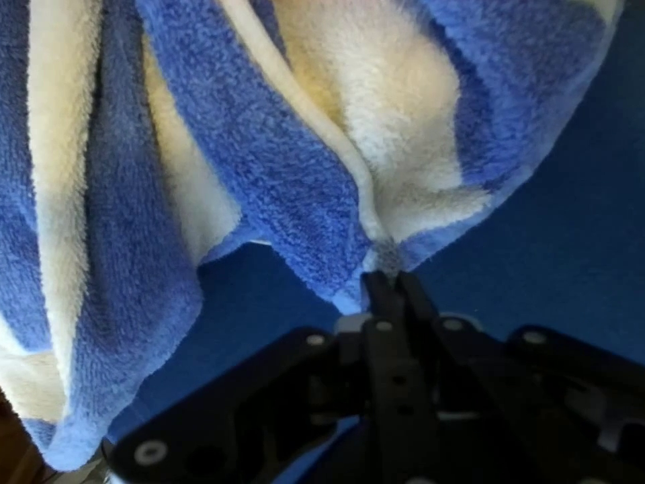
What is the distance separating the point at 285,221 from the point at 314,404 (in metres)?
0.07

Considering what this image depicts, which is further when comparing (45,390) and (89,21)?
(45,390)

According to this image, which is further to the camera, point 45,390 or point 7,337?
point 45,390

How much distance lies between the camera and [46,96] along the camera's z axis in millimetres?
157

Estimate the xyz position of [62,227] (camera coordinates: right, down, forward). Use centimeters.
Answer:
(-8.5, -0.5, 15.9)

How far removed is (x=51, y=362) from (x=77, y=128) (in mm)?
142

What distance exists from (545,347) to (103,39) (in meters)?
0.16

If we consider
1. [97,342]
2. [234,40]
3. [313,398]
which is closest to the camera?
[313,398]

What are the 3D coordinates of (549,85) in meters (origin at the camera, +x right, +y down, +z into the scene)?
(0.070, -0.049, 0.157)

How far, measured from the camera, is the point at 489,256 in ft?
0.74

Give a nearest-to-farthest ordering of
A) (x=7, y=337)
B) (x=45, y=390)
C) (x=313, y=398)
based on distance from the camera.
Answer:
(x=313, y=398) < (x=7, y=337) < (x=45, y=390)

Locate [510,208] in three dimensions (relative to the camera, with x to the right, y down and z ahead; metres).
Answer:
(0.083, -0.015, 0.221)

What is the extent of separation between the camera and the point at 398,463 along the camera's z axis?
7.4 centimetres

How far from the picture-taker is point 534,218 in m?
0.22

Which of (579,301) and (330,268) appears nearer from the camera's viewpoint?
(330,268)

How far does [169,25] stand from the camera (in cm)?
14.7

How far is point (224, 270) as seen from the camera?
257mm

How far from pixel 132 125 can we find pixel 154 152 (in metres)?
0.01

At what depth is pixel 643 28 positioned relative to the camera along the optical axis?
204 mm

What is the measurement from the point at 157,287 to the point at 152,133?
0.06 m

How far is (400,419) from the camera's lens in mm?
87

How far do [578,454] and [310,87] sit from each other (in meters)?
0.13

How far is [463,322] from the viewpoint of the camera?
131 mm
